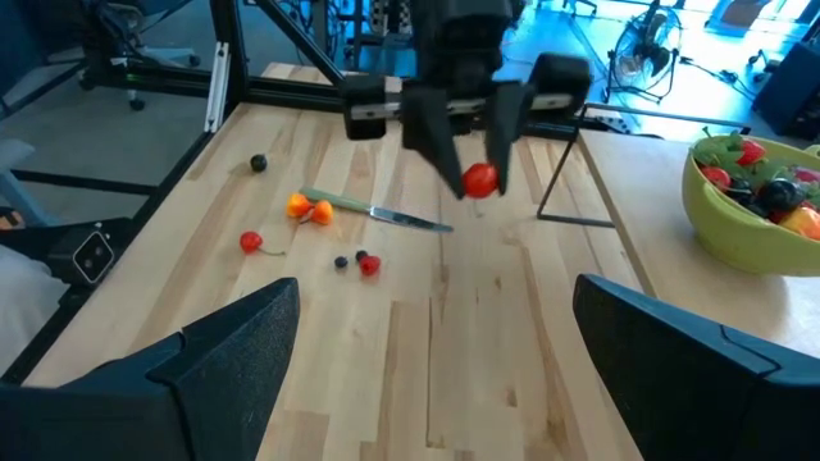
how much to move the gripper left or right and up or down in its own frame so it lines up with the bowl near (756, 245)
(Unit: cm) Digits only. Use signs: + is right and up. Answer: (24.2, -6.0)
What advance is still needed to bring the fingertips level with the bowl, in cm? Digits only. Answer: 18.1
